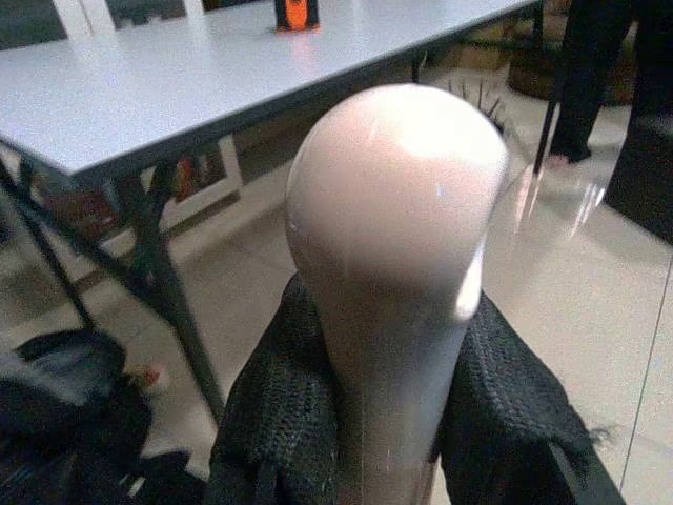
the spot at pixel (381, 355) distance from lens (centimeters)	5.7
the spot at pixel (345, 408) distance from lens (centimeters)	6.6
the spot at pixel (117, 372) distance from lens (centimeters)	80.1
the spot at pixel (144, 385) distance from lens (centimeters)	87.9
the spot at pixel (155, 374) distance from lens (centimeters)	90.3
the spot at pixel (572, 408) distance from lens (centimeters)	6.3
